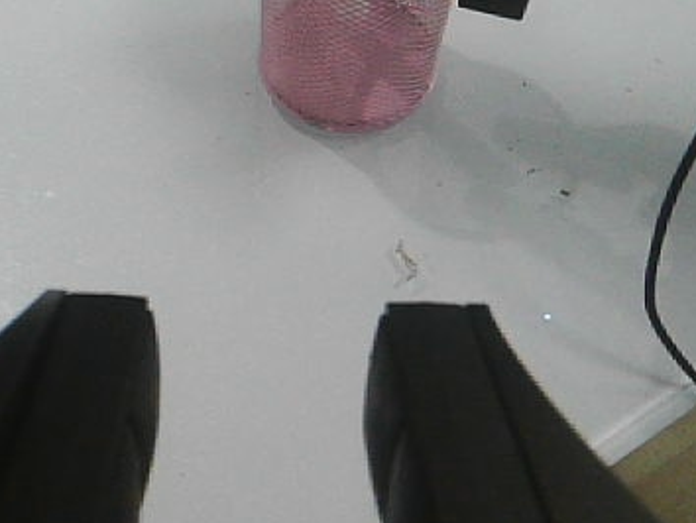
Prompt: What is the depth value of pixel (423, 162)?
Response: 0.416m

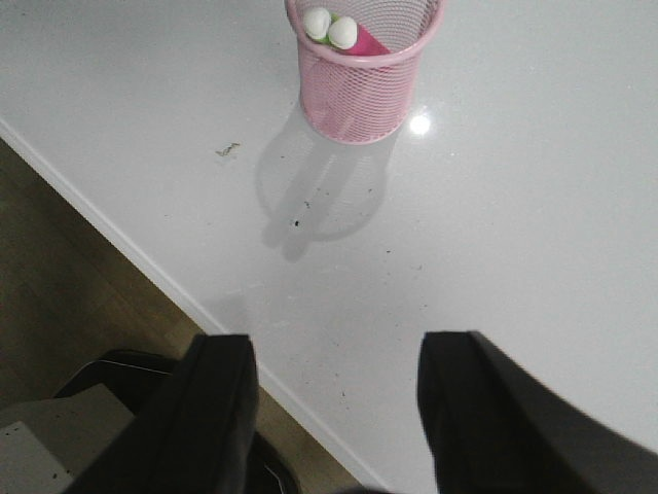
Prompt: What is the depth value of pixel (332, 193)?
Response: 0.358m

